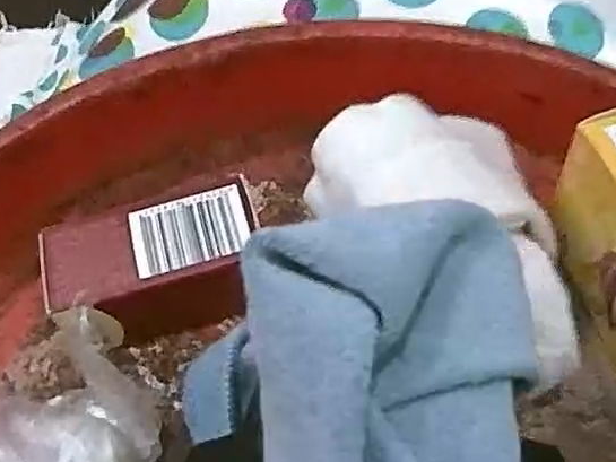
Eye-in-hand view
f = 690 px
Question: If a pan meant to centre the barcode located at (142,263) went the right way but far too far, which edge of the view would the barcode located at (142,263) drift toward, left or right?
Answer: right

Question: If this photo were flipped left to right, which half would the part of the white cloth located at (436,164) appear in, right or left?
Answer: left

